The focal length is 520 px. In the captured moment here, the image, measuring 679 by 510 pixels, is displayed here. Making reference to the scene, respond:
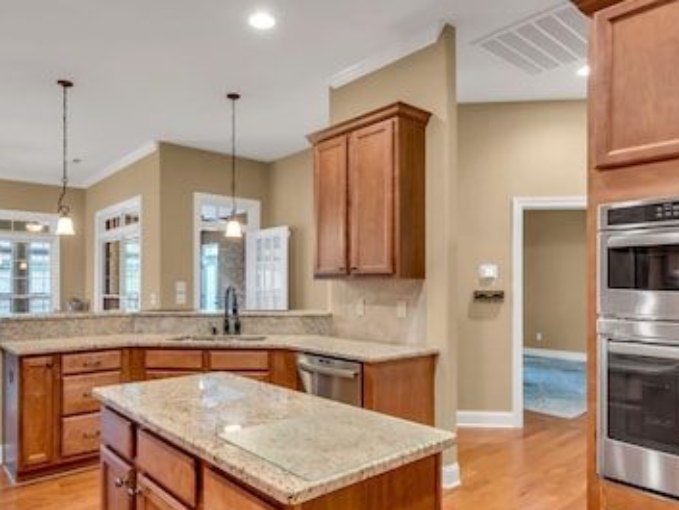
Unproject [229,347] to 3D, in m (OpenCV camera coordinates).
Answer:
(-0.83, 0.70, 3.80)

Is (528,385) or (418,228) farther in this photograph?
(528,385)

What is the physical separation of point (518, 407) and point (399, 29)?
11.1 ft

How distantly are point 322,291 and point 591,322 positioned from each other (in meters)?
4.28

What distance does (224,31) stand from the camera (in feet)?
11.6

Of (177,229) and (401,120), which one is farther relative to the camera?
(177,229)

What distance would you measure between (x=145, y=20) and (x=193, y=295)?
139 inches

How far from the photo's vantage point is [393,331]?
151 inches

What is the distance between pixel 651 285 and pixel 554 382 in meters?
5.42

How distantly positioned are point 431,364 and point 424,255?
0.75m

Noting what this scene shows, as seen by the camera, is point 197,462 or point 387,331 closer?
point 197,462

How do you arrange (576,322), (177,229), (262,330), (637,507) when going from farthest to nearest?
1. (576,322)
2. (177,229)
3. (262,330)
4. (637,507)

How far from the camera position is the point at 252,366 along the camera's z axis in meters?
3.78

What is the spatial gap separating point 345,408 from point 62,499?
2.40 meters

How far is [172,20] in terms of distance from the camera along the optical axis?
3366 mm

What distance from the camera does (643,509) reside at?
6.35ft

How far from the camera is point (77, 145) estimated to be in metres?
6.20

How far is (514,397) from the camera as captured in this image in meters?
4.79

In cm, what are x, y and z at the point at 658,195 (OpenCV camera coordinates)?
(115, -21, 198)

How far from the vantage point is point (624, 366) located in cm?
201

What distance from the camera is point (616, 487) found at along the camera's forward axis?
201cm

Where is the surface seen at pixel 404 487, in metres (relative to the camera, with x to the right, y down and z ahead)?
(0.17, 0.63, 1.37)

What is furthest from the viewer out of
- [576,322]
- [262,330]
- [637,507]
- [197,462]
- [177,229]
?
[576,322]
